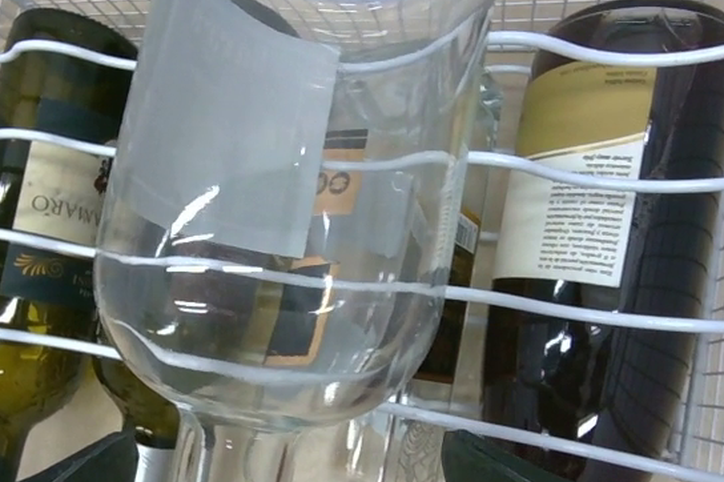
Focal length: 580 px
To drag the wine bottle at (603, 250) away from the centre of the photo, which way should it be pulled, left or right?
right
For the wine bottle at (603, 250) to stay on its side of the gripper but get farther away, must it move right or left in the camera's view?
right
